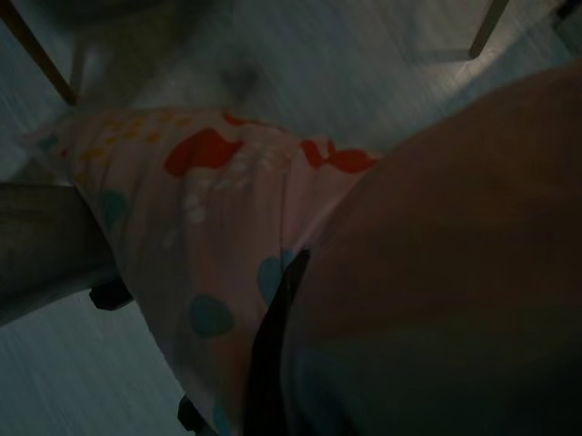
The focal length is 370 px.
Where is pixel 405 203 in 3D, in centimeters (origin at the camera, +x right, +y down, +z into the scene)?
(3.0, -0.2, 9.8)

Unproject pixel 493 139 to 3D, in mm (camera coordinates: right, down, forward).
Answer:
(56, -20, 102)

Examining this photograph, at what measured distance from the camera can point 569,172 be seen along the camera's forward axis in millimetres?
88

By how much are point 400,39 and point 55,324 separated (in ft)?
2.74

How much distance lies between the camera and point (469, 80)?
2.291 ft

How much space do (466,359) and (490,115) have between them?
7.6 cm

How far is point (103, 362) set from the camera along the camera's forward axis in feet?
2.21

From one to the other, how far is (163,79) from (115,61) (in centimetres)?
9.5

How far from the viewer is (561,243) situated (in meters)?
0.07

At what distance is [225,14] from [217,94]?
0.16 meters

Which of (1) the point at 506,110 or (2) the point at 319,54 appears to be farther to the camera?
(2) the point at 319,54

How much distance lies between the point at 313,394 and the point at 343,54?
0.71m

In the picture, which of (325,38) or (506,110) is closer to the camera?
(506,110)

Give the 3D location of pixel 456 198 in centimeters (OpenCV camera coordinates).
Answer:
(4.2, -0.4, 9.3)

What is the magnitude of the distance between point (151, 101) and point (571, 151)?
0.70 meters

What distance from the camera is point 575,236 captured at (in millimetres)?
74

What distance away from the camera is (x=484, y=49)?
71.0 cm

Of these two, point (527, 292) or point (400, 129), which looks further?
point (400, 129)

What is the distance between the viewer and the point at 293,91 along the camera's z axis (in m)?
0.68

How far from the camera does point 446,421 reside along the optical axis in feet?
0.21

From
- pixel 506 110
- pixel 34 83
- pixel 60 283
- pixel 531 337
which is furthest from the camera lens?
pixel 34 83

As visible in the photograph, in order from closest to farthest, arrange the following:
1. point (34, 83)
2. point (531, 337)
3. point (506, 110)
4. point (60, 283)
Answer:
point (531, 337) → point (506, 110) → point (60, 283) → point (34, 83)

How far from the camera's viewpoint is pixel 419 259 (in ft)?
0.28
